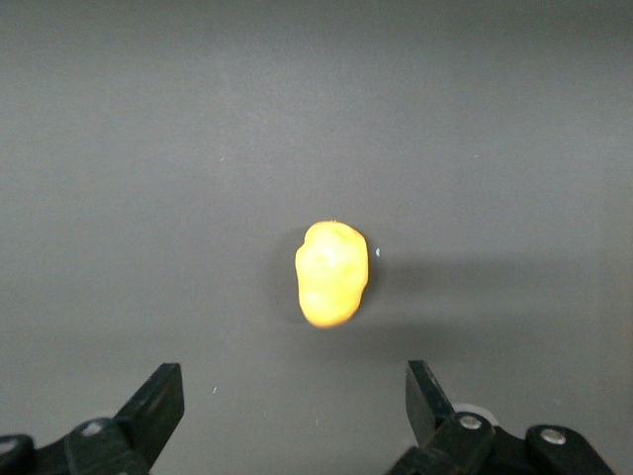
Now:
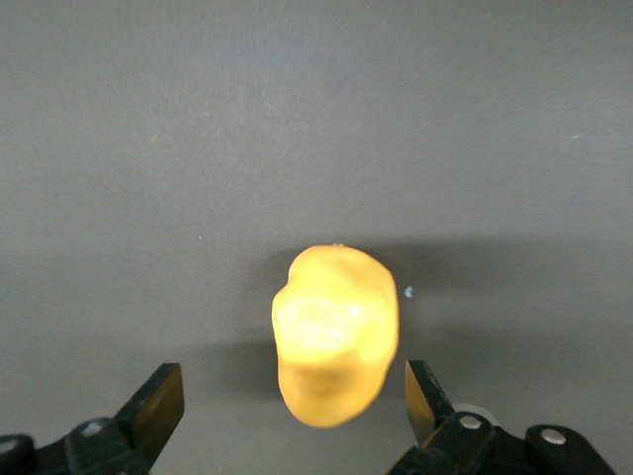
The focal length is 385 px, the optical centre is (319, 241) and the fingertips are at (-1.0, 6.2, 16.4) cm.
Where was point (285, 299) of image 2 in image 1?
[304, 251]
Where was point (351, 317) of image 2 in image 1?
[341, 260]
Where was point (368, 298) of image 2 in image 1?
[350, 250]
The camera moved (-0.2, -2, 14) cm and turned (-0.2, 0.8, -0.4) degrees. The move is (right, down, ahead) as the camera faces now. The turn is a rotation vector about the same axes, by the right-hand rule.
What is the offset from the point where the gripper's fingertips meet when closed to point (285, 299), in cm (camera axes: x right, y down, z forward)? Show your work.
Same point in image 1: (304, 251)
Lens distortion: small
Without the rotation = (304, 251) rotated by (0.2, -0.8, 0.4) degrees = (299, 250)
Shift in y = 250 - 299 = -49 px
Pixels from centre = 250 - 241 = 9 px
Depth = (focal length * move down - pixels from centre * move ahead) / shift = (385 * (-2) - 9 * 14) / (-49) = (-770 - 126) / (-49) = -896 / (-49) = 18.3 cm
Right of the camera = (x - centre x) * depth / focal length = (285 - 319) * 18.3 / 385 = -1.6 cm
Down from the camera = (y - centre y) * depth / focal length = (299 - 241) * 18.3 / 385 = 2.8 cm
From the fingertips = (right, down, depth) - fingertips = (-1.6, 2.8, 18.3) - (-1.0, 6.2, 16.4) = (-0.6, -3.4, 1.9) cm
Between the fingers? no
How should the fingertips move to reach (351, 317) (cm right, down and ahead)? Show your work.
Same point in image 1: (341, 260)
Lens distortion: small
Without the rotation = (341, 260) rotated by (0.2, -0.8, 0.4) degrees = (335, 259)
Shift in y = 259 - 317 = -58 px
Pixels from centre = 259 - 241 = 18 px
Depth = (focal length * move down - pixels from centre * move ahead) / shift = (385 * (-2) - 18 * 14) / (-58) = (-770 - 252) / (-58) = -1022 / (-58) = 17.6 cm
Right of the camera = (x - centre x) * depth / focal length = (351 - 319) * 17.6 / 385 = 1.5 cm
Down from the camera = (y - centre y) * depth / focal length = (317 - 241) * 17.6 / 385 = 3.5 cm
From the fingertips = (right, down, depth) - fingertips = (1.5, 3.5, 17.6) - (-1.0, 6.2, 16.4) = (2.5, -2.7, 1.2) cm
Between the fingers? no
